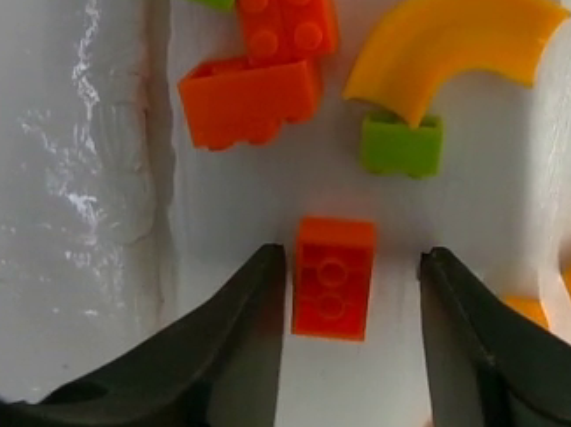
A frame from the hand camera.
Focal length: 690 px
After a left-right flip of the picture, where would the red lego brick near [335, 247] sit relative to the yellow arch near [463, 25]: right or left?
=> right
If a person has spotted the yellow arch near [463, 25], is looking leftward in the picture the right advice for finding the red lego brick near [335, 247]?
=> yes
